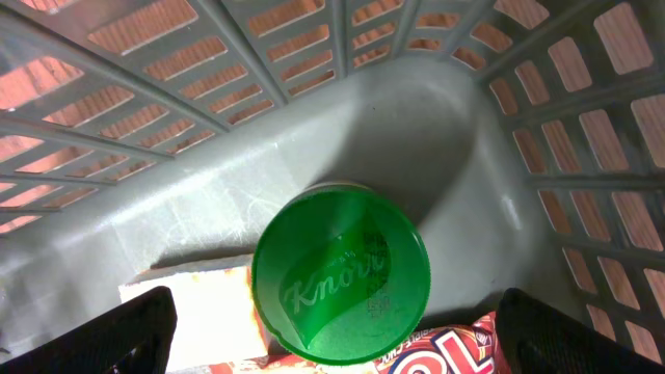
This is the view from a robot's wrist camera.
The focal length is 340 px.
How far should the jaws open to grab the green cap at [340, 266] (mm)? 63
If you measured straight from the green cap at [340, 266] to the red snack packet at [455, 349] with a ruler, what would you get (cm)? 11.6
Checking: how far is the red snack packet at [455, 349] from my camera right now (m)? 0.190
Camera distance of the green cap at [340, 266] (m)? 0.120
